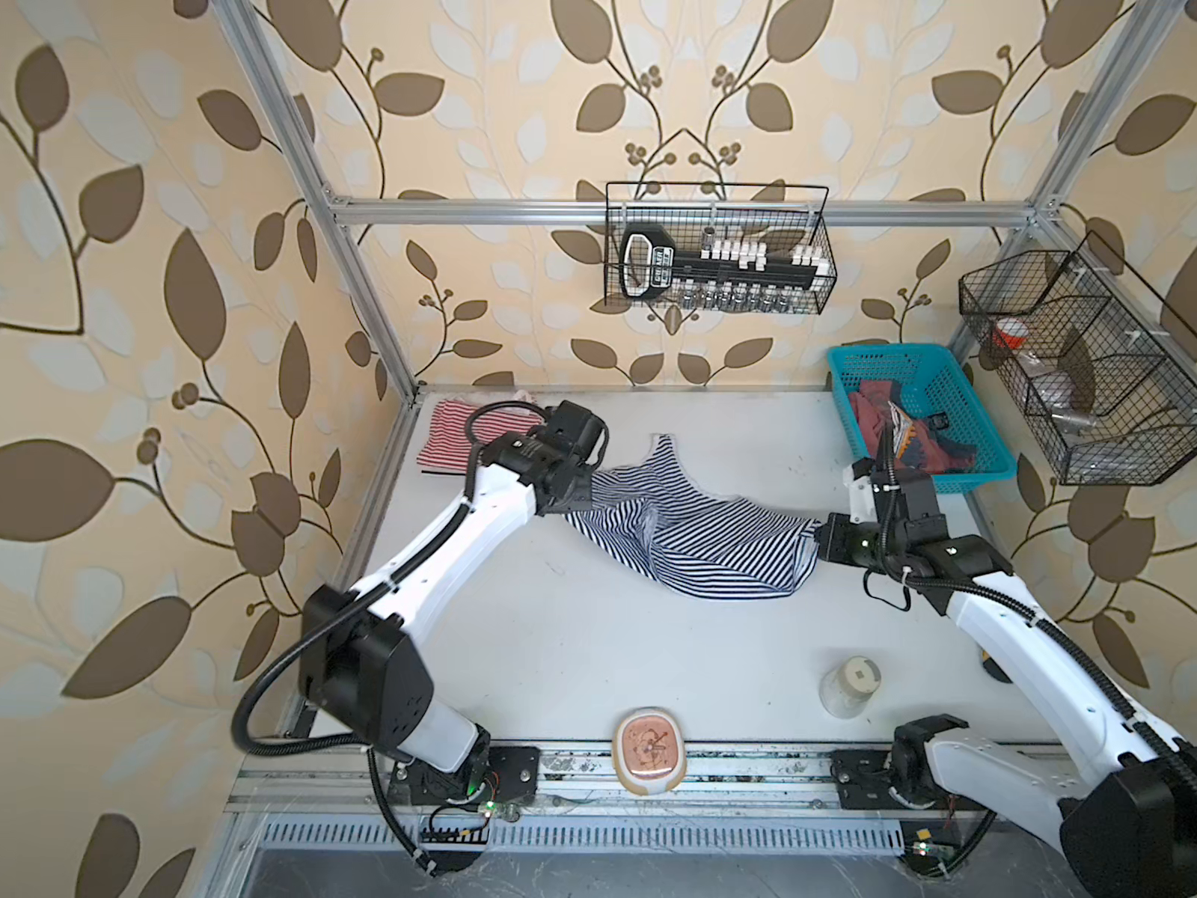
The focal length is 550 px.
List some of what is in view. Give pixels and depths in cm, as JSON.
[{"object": "black socket tool set", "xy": [723, 275], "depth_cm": 84.8}]
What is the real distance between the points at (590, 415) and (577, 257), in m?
0.479
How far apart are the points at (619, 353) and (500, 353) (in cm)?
25.9
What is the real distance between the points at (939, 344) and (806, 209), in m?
0.474
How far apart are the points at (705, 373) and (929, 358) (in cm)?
46.9
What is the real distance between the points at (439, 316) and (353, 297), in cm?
15.7
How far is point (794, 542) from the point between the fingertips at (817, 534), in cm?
3.8
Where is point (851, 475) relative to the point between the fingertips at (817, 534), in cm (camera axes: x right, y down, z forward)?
2.7, -9.3, -6.5
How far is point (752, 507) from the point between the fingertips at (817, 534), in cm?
16.5
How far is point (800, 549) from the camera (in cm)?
84.3
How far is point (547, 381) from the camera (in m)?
1.253
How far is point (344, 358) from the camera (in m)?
1.038
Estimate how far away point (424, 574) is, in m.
0.464
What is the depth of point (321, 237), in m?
0.950
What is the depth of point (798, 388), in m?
1.292
